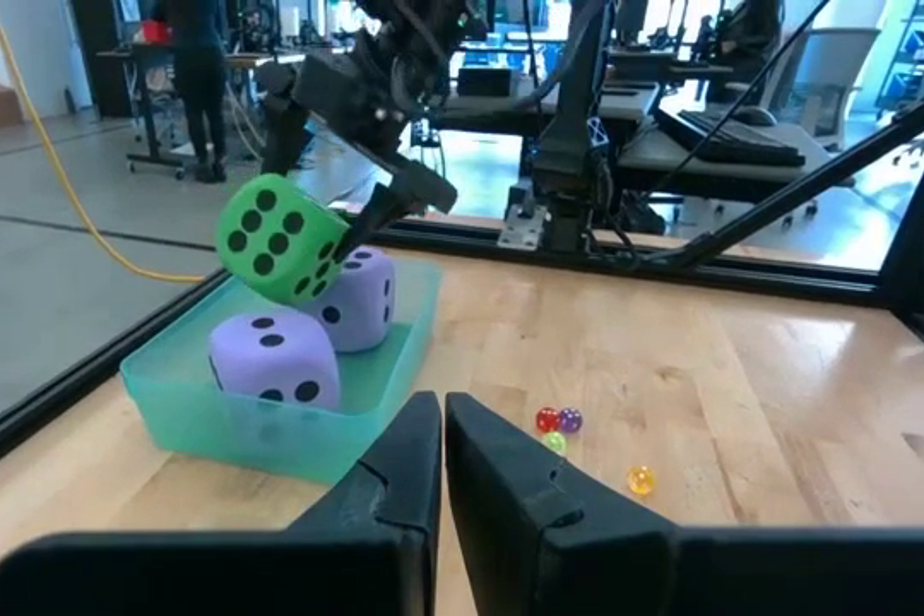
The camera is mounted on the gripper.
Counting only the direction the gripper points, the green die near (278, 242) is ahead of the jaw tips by 30.4 centimeters.
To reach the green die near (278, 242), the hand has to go left.
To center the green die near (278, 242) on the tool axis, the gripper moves 9.2 centimeters to the left and 3.4 centimeters down.
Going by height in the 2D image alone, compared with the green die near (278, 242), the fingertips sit lower.
